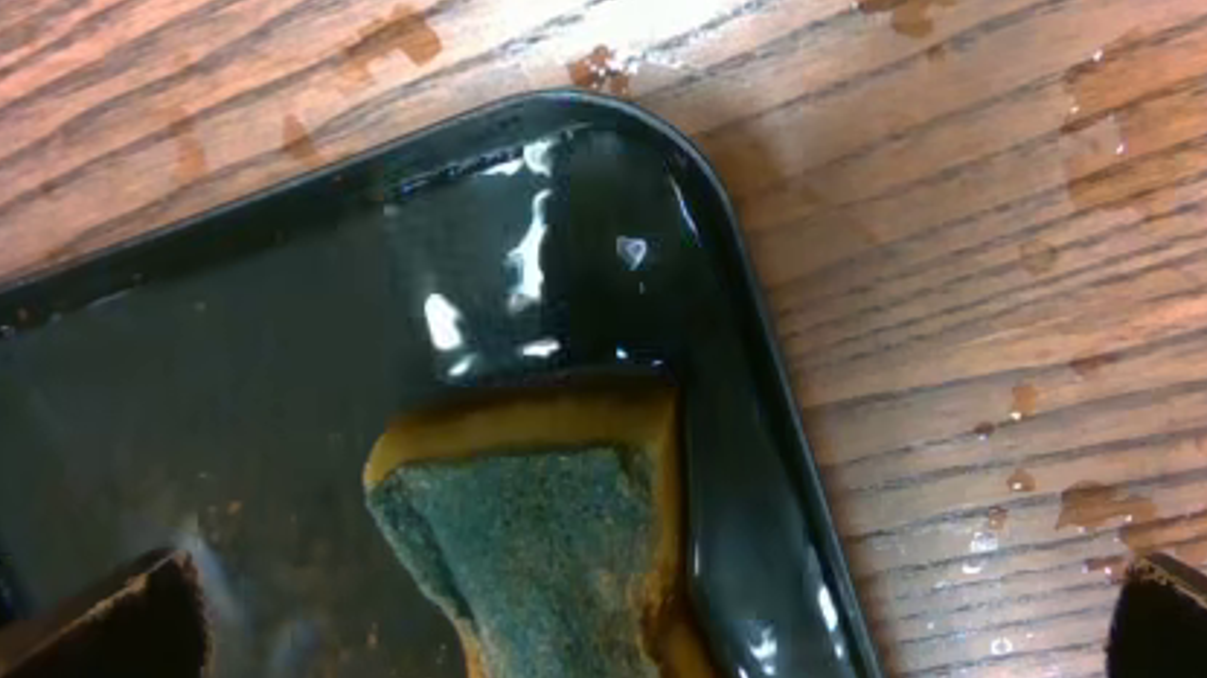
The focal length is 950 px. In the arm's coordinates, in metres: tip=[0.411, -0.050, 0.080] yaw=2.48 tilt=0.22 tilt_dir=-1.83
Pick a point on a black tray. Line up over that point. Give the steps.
Black tray: at (170, 405)
Going straight down, the gripper lands at: (696, 341)
Offset right in the image ≈ -0.106 m
Offset up in the image ≈ -0.018 m
Image right, in the arm's axes = (cos(yaw), sin(yaw)) = (cos(2.48), sin(2.48)) = (-0.789, 0.614)
Image up, in the arm's axes = (-sin(yaw), cos(yaw)) = (-0.614, -0.789)
Move = offset right * image right + offset up * image up = -0.106 * (-0.789, 0.614) + (-0.018) * (-0.614, -0.789) = (0.095, -0.051) m
Goal = tip + move = (0.411, -0.050) + (0.095, -0.051) = (0.506, -0.101) m
Length of the move = sqrt(0.095^2 + (-0.051)^2) = 0.108 m
Lined up before moving (within 0.02 m)? 0.108 >= 0.02, so no
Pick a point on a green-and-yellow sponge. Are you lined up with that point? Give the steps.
Green-and-yellow sponge: at (562, 580)
Going straight down, the gripper lands at: (696, 341)
Offset right in the image ≈ -0.020 m
Offset up in the image ≈ -0.035 m
Image right, in the arm's axes = (cos(yaw), sin(yaw)) = (cos(2.48), sin(2.48)) = (-0.789, 0.614)
Image up, in the arm's axes = (-sin(yaw), cos(yaw)) = (-0.614, -0.789)
Move = offset right * image right + offset up * image up = -0.020 * (-0.789, 0.614) + (-0.035) * (-0.614, -0.789) = (0.037, 0.015) m
Goal = tip + move = (0.411, -0.050) + (0.037, 0.015) = (0.448, -0.035) m
Length of the move = sqrt(0.037^2 + 0.015^2) = 0.040 m
Lined up (within 0.02 m)? 0.040 >= 0.02, so no
